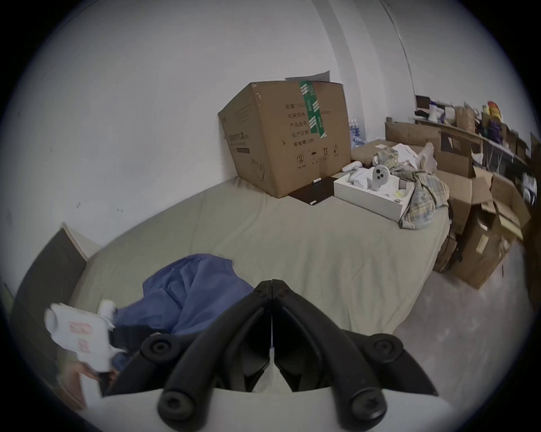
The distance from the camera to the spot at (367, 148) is 916 mm.
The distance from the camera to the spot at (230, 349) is 47 mm.
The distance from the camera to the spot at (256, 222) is 575 mm.
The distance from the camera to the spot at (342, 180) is 572 mm.
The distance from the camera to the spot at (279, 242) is 459 mm.
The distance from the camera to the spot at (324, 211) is 539 mm.
